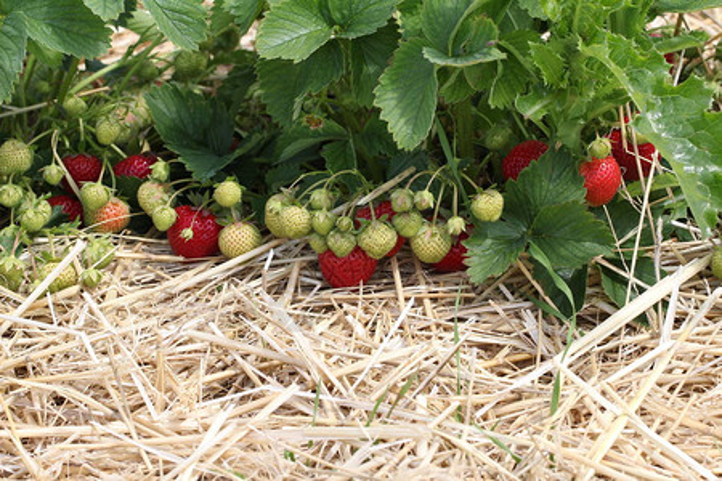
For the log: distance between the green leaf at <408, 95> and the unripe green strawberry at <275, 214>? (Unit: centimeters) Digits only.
11.8
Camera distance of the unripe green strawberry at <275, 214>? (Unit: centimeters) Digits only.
86.5
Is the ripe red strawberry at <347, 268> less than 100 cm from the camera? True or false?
True.
